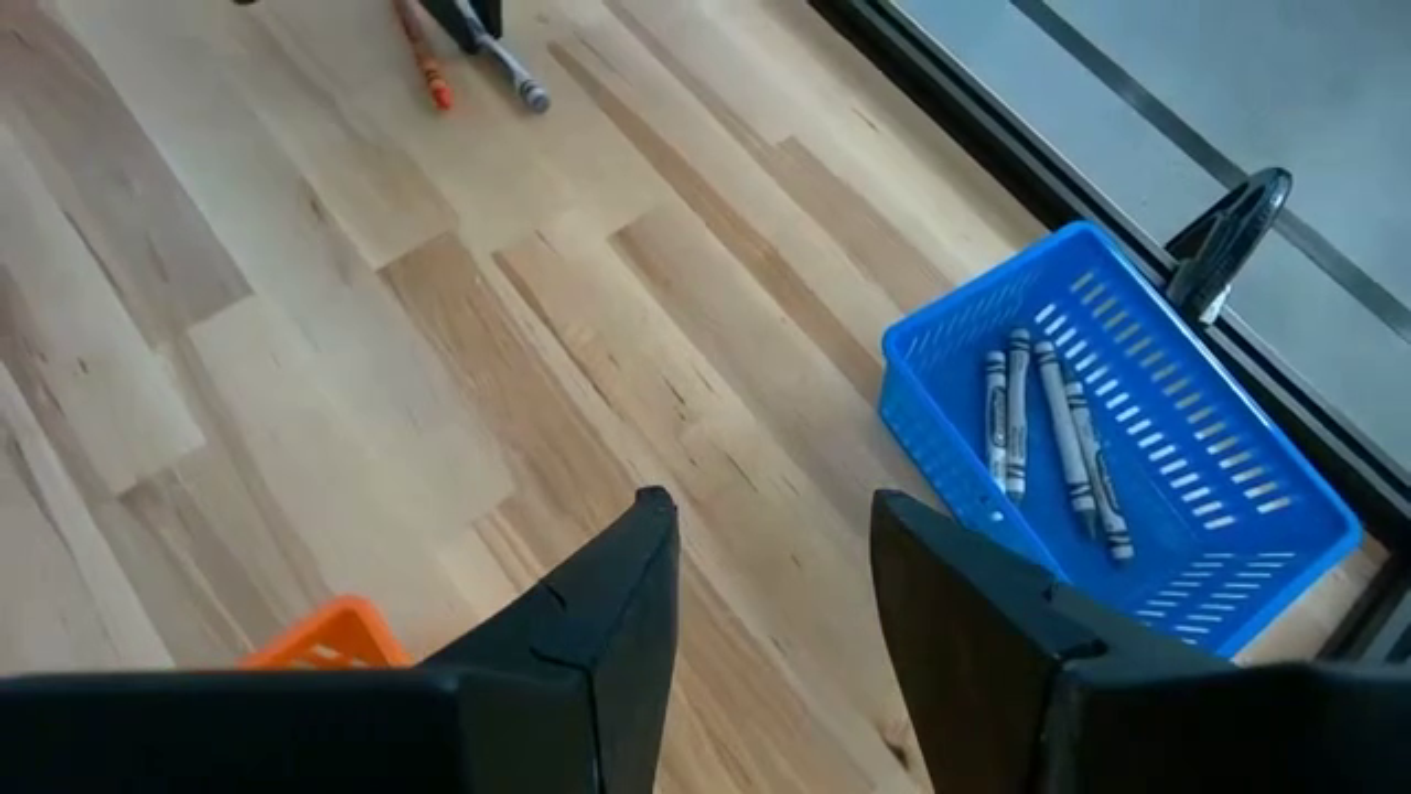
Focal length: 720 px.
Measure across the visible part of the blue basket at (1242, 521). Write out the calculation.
Physical size: about 15.1 cm
Edge pixels: (956, 290), (1256, 629)
Size in the image = sqrt((1256 - 956)^2 + (629 - 290)^2) = 453 px
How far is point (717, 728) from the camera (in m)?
0.258
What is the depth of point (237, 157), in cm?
32.0
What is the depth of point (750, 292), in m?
0.326
